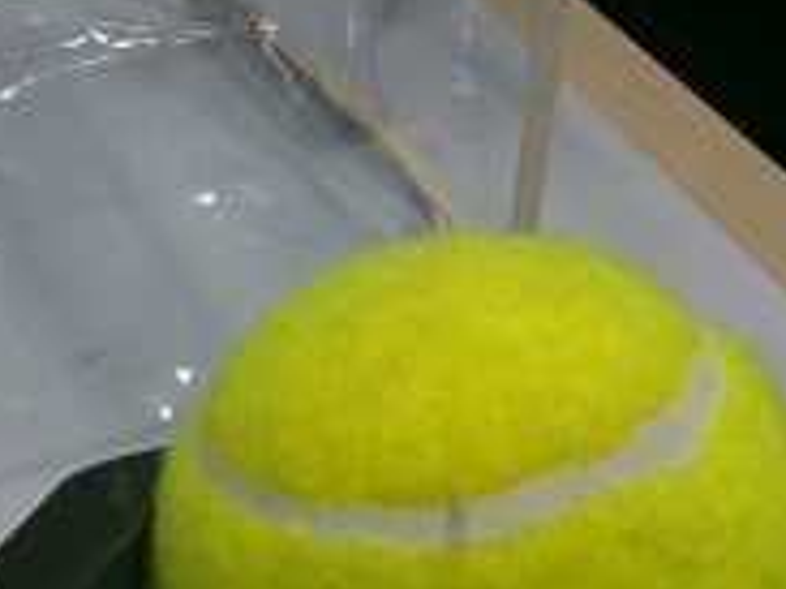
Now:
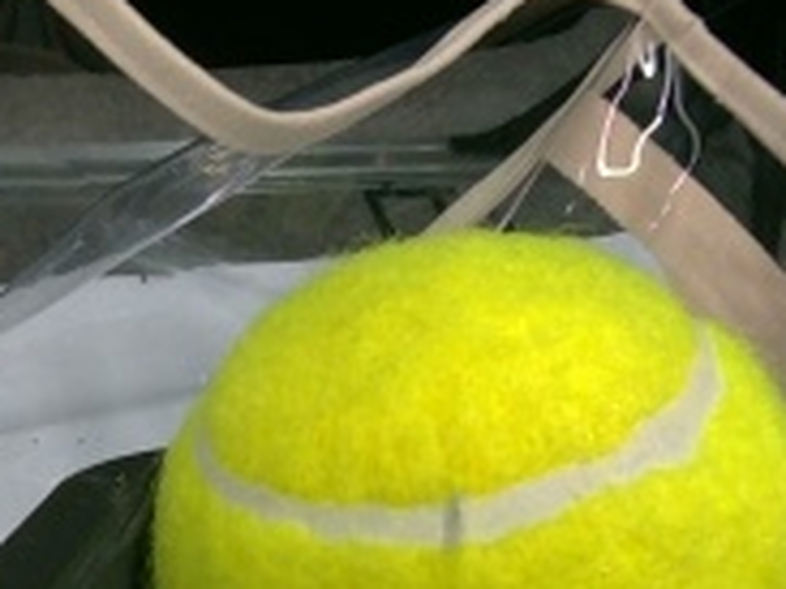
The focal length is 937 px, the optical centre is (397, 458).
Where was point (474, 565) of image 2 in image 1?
moved
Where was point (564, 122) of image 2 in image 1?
out of view
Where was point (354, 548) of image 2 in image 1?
moved
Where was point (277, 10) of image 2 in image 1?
out of view
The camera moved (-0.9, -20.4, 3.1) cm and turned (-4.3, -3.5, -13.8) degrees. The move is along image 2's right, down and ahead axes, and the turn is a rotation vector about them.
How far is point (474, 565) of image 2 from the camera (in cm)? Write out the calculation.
In image 1: it moved, so can't triangulate
Estimated depth ~ 6.5 cm
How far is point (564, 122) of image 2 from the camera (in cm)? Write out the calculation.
In image 1: out of view, so can't triangulate
Estimated depth ~ 29.8 cm
